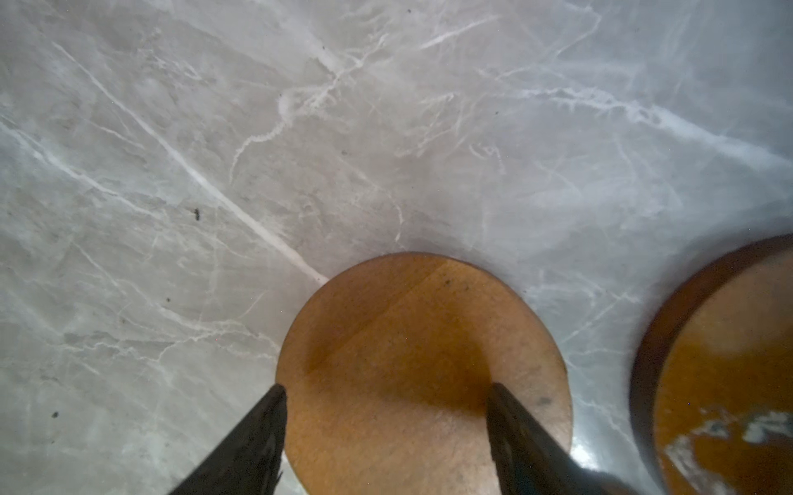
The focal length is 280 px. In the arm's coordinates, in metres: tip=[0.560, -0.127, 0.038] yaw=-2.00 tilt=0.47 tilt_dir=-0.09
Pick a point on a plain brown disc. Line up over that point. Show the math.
Plain brown disc: pixel (412, 326)
Where the gripper would land: (388, 388)
Error right in the image ≈ 0.009 m
Error up in the image ≈ 0.022 m
Image right, in the arm's axes = (cos(yaw), sin(yaw)) = (cos(-2.00), sin(-2.00)) = (-0.416, -0.909)
Image up, in the arm's axes = (-sin(yaw), cos(yaw)) = (0.909, -0.416)
Move = error right × image right + error up × image up = 0.009 × (-0.416, -0.909) + 0.022 × (0.909, -0.416) = (0.016, -0.017) m
New position = tip + move = (0.560, -0.127) + (0.016, -0.017) = (0.576, -0.144) m
Distance to move = √(0.016² + (-0.017)²) = 0.023 m
Lined up before moving (within 0.02 m)? 0.023 ≥ 0.02, so no
